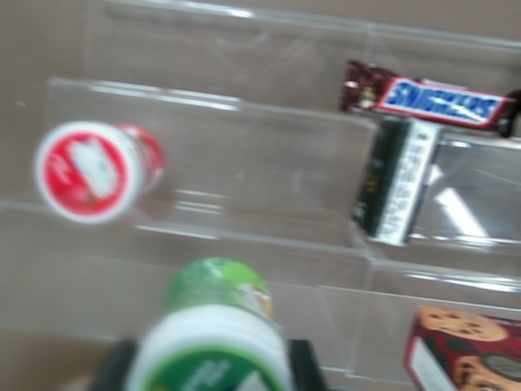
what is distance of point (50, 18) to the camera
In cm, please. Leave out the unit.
38.1
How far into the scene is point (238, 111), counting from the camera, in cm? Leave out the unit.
39.4
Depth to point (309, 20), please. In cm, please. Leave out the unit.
38.4
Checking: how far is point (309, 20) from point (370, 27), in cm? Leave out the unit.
5.3
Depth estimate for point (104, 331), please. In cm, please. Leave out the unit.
26.2
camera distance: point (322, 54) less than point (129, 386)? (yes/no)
no
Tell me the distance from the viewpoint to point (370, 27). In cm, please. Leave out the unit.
38.5
